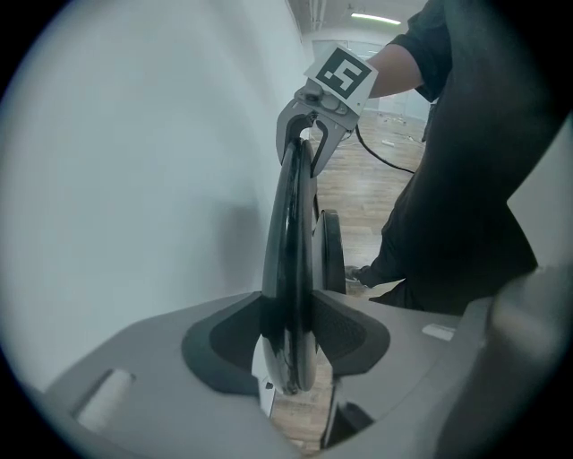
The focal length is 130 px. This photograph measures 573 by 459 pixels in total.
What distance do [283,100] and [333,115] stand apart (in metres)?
0.607

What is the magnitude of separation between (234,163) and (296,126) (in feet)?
0.497

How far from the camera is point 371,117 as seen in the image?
2.808 metres

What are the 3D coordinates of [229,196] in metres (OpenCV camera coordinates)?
(-0.116, -0.062, 0.267)

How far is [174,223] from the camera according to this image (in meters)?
0.154

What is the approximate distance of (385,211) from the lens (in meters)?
1.150

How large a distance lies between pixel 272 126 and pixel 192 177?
416mm

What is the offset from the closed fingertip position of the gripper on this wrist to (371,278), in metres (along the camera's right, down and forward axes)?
(0.503, 0.256, 0.586)

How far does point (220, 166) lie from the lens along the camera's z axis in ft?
0.771

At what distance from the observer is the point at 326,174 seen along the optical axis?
156.4 centimetres

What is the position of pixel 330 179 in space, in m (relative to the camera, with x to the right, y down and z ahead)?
(0.537, -0.550, 1.499)

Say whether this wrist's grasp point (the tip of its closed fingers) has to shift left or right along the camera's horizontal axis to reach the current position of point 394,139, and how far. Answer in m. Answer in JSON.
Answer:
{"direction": "right", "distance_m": 2.158}

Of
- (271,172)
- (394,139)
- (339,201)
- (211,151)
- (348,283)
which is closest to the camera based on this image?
(211,151)

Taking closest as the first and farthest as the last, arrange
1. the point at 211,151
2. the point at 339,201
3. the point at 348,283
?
1. the point at 211,151
2. the point at 348,283
3. the point at 339,201

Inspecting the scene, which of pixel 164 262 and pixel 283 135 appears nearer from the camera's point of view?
pixel 164 262

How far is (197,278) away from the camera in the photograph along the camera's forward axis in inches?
7.47

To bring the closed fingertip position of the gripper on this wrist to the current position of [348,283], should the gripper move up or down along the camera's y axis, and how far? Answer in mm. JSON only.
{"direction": "down", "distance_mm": 367}

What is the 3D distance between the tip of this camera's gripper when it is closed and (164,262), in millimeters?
167

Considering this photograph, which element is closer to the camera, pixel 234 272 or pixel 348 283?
pixel 234 272

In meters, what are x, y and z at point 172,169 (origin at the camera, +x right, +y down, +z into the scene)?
(-0.154, -0.077, 0.145)

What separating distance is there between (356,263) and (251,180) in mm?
974

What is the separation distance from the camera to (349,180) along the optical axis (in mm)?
1448

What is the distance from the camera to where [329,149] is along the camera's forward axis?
20.2 centimetres

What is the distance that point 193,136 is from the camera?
167mm

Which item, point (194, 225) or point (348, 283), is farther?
point (348, 283)

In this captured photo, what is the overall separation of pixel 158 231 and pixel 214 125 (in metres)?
0.209

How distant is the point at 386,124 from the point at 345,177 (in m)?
2.942
